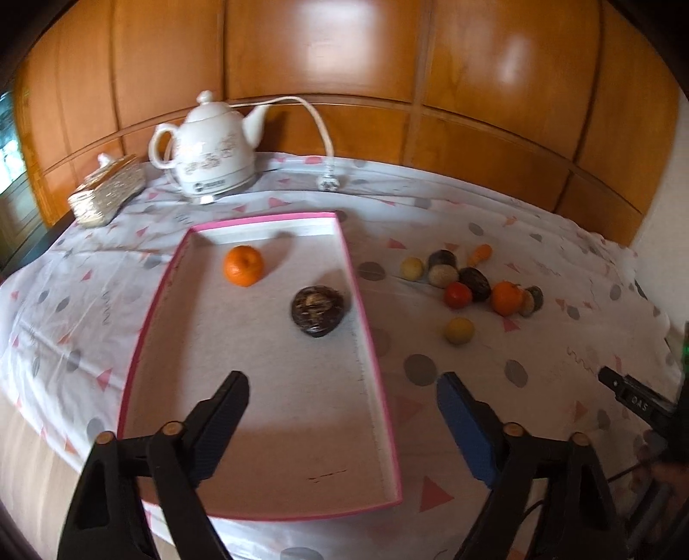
camera-to-point (422, 359) distance:
21.5 centimetres.
camera-to-point (264, 80) distance:
36.3 centimetres.
camera-to-point (377, 233) distance:
33.7 centimetres.
camera-to-point (473, 195) distance:
43.7 centimetres.
camera-to-point (538, 453) distance:
5.2 centimetres.
camera-to-point (189, 378) distance:
18.2 centimetres.
dist point (422, 359) to point (473, 195):
38.3 centimetres.
point (380, 292) observed depth:
26.4 centimetres.
